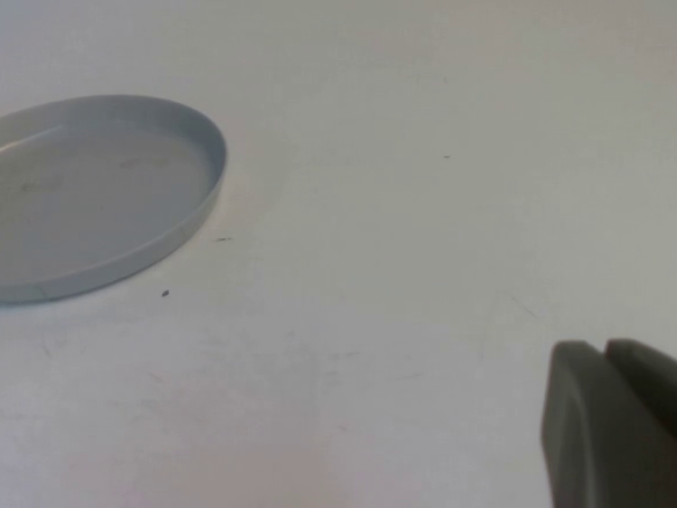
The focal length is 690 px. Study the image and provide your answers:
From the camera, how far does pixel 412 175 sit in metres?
0.402

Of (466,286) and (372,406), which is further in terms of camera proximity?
(466,286)

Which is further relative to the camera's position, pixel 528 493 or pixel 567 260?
pixel 567 260

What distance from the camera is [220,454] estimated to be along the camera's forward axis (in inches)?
10.30

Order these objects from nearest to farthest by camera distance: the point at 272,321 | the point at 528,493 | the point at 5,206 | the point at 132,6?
the point at 528,493 < the point at 272,321 < the point at 5,206 < the point at 132,6

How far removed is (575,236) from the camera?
355mm

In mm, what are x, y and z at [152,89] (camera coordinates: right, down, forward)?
(-132, -116, 493)

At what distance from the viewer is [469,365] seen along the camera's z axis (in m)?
0.292

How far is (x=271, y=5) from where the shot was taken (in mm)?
611

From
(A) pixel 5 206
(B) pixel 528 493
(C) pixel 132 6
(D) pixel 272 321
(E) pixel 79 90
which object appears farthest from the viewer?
(C) pixel 132 6

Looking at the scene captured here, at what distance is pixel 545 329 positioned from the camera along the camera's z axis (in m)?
0.306

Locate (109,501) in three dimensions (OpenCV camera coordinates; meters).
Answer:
(-0.081, 0.088, 0.248)

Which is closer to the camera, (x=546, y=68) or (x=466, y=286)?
(x=466, y=286)

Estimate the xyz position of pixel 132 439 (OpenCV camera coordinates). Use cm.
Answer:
(-7.9, 7.1, 26.8)

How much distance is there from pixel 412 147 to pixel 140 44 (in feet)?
0.847

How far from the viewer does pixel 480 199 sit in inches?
15.03

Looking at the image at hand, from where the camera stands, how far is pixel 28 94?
0.491 m

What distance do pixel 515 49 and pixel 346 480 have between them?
0.386m

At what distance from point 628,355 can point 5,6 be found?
0.661 m

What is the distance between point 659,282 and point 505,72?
0.225 metres

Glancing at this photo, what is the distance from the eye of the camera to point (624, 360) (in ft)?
0.355

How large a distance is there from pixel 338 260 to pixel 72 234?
142 millimetres

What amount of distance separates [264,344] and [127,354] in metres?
0.059
